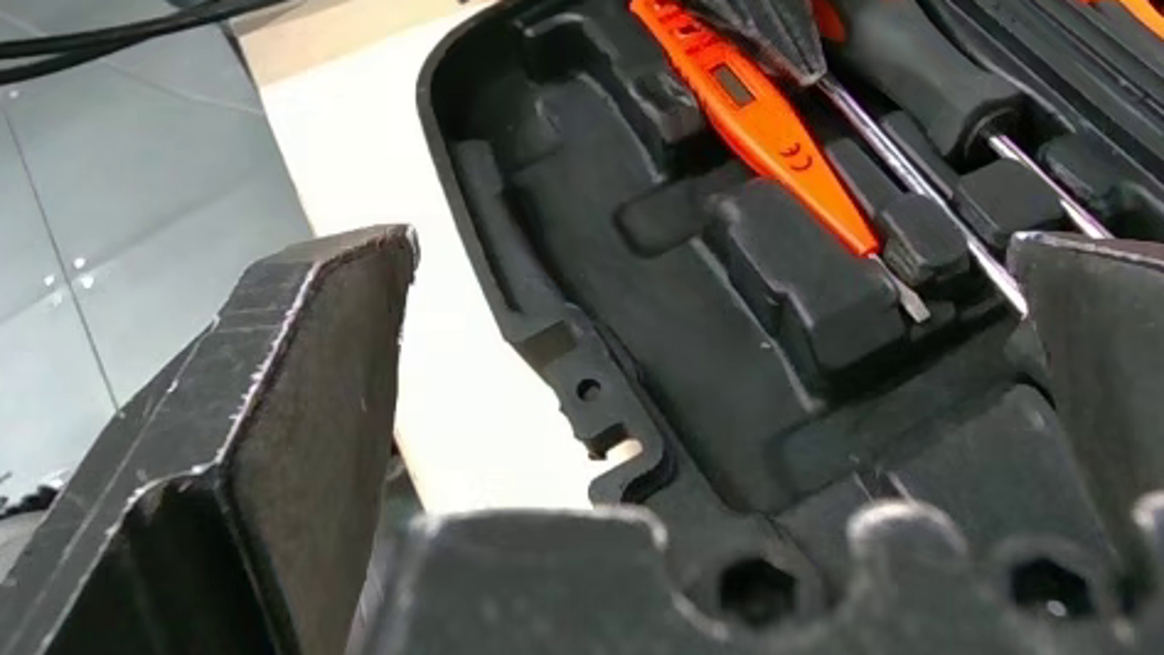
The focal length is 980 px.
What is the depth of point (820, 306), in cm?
20.5
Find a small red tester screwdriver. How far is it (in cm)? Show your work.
Location: (761, 124)
Endpoints: (733, 150), (791, 107)
Size in pixels = sqrt((791 - 733)^2 + (150 - 107)^2) = 72 px
Physical size ≈ 1.8 cm
Distance from the camera = focal length * physical size / size in pixels = 980 * 1.8 / 72 = 24.5 cm
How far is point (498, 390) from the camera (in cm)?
22.5
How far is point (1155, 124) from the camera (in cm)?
21.8
